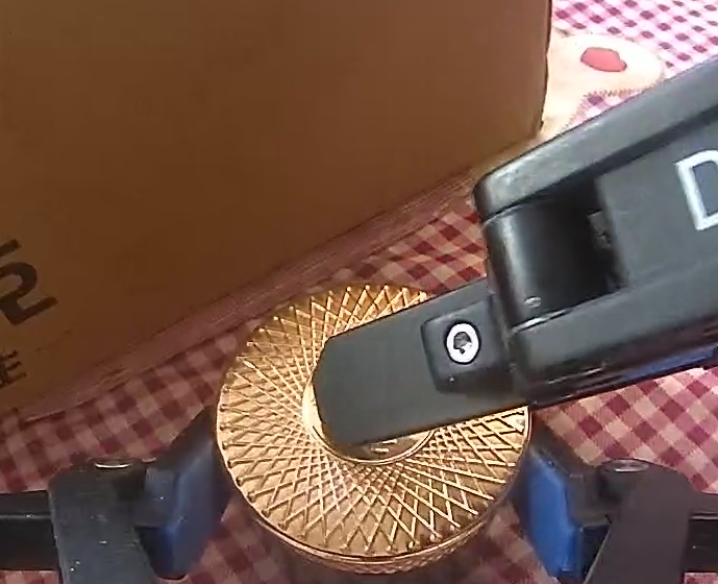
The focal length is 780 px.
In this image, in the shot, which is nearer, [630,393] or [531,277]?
[531,277]

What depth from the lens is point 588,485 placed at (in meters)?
0.10

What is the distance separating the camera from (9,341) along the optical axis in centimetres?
17.4

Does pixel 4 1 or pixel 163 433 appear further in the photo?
pixel 163 433

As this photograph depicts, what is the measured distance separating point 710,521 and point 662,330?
47 mm

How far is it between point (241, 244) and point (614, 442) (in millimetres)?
102

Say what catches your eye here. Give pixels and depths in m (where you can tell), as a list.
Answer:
- gold jar (371, 443)
- cardboard box (121, 141): 0.155 m

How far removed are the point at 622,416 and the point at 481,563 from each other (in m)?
0.05

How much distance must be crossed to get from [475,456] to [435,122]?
10.8 cm

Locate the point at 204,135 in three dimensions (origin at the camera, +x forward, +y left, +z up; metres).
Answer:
(0.165, 0.033, 0.034)

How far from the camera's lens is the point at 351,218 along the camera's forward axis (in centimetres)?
21.1

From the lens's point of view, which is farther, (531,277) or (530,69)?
(530,69)

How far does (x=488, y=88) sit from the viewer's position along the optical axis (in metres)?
0.20

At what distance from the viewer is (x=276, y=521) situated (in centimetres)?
11.8

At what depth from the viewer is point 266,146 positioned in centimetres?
17.7

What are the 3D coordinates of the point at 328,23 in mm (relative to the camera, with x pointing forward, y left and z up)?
(162, 7, 58)

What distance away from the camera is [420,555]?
115mm

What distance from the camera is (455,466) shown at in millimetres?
120
